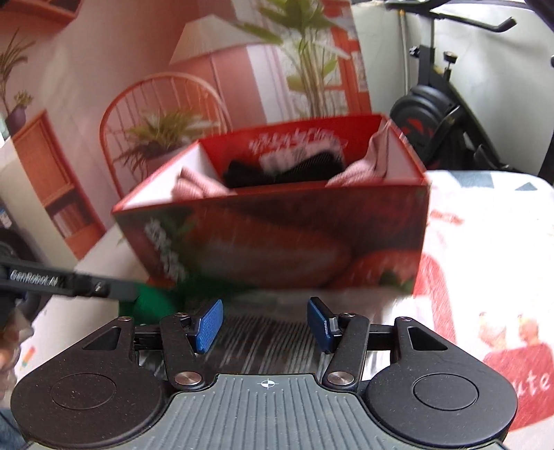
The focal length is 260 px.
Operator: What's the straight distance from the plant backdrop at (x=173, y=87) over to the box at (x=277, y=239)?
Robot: I get 67.4 cm.
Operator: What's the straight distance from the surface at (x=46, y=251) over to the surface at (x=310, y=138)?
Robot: I get 147.8 cm.
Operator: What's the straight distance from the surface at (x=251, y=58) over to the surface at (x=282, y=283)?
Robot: I get 69.9 cm.
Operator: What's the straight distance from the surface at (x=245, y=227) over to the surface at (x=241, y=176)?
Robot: I get 20.4 cm.
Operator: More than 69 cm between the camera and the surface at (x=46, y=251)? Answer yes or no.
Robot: yes
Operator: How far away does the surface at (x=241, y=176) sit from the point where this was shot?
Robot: Somewhere near 39.2 cm.
